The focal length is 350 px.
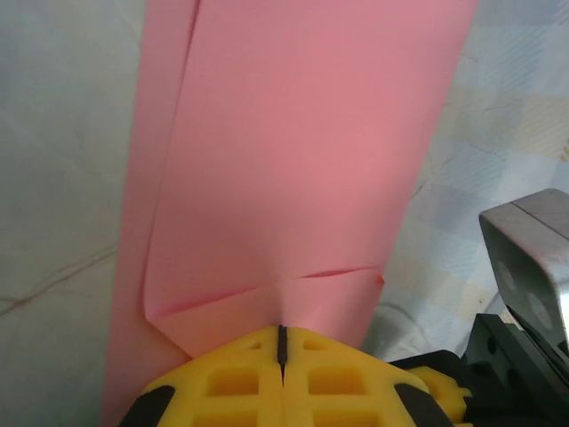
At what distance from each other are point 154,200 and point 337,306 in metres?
0.079

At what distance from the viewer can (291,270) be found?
0.293ft

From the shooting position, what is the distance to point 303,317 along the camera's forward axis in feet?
0.333

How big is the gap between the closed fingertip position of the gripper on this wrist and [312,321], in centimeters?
1.7

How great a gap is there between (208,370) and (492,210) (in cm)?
9.6

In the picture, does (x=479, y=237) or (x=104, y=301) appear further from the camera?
(x=479, y=237)

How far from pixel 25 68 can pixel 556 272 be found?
108mm

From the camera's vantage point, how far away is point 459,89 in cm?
12.9

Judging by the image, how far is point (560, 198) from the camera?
3.92 inches

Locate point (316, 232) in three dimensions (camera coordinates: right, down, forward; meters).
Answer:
(0.010, 0.005, 0.092)

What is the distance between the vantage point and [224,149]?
61 mm

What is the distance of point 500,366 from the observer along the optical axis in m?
0.132

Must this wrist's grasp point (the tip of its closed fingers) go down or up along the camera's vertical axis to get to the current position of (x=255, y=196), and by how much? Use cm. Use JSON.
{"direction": "up", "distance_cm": 3.9}

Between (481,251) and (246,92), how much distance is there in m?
0.272

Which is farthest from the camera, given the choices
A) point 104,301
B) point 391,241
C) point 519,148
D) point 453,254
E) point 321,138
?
point 519,148

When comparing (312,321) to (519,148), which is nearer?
(312,321)

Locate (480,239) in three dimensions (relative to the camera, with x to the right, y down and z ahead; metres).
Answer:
(0.149, 0.018, 0.256)

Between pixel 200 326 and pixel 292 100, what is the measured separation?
4.9cm

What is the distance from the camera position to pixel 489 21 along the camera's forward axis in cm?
12.8

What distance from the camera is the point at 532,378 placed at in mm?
118

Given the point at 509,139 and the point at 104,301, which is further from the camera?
the point at 509,139

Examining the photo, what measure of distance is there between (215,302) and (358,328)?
0.273ft

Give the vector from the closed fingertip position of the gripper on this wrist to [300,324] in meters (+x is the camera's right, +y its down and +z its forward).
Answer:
(0.005, -0.003, 0.009)

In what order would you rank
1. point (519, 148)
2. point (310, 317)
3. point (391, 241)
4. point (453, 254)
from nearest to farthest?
point (310, 317) < point (391, 241) < point (453, 254) < point (519, 148)

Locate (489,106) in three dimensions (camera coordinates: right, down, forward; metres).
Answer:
(0.099, -0.051, 0.163)

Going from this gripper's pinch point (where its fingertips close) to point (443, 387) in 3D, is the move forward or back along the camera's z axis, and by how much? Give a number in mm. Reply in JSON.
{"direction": "forward", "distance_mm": 28}

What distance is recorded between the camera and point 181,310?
0.220ft
